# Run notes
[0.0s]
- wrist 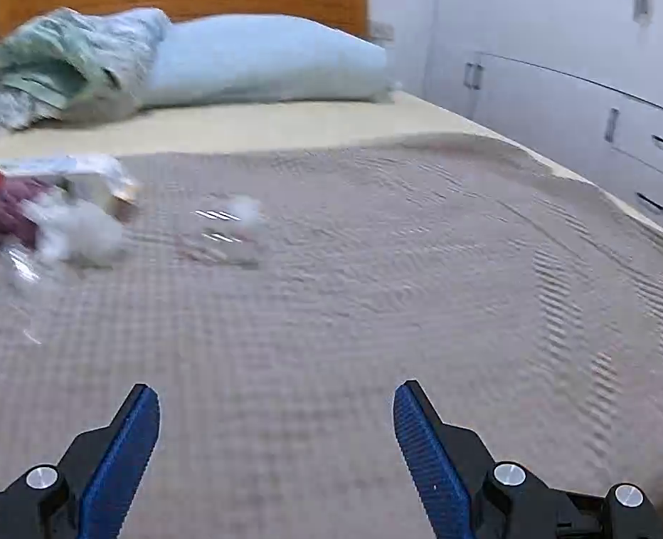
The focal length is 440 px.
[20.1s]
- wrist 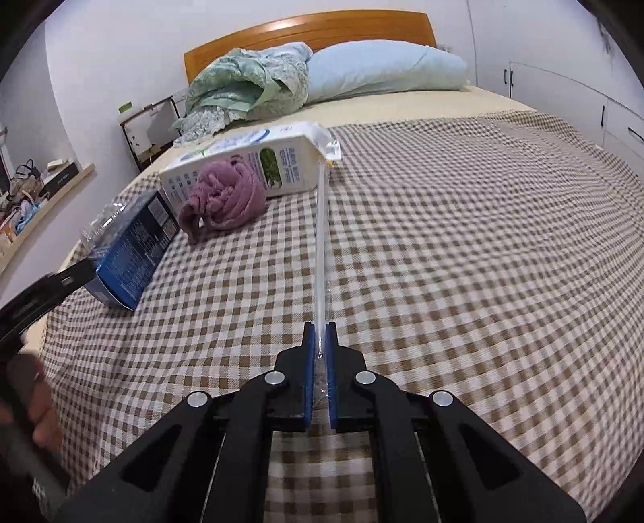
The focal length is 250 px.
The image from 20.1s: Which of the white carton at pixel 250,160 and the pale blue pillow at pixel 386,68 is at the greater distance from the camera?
pale blue pillow

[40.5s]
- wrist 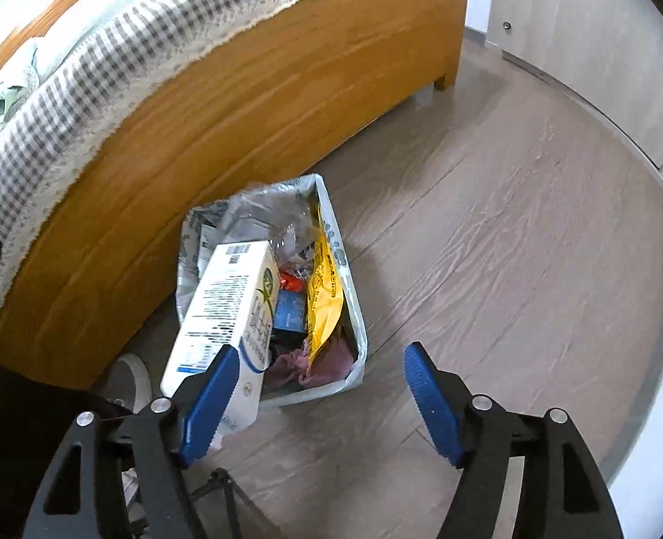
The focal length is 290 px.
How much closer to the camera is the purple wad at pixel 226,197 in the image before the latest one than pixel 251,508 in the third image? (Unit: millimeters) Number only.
158

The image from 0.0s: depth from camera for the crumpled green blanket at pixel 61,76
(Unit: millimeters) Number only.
868

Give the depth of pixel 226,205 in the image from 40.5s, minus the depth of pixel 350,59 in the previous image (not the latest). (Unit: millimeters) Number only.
-381

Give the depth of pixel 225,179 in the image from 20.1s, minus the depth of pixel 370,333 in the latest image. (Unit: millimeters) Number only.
-264

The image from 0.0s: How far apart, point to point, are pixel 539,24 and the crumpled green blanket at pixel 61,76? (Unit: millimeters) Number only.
1695

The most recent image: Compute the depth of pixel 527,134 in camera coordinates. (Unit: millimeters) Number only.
599

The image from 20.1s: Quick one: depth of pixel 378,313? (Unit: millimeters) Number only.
150

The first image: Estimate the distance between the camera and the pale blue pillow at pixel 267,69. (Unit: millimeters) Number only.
1223

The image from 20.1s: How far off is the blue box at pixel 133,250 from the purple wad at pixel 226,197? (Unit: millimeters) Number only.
109

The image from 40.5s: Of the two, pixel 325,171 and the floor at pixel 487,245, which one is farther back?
pixel 325,171

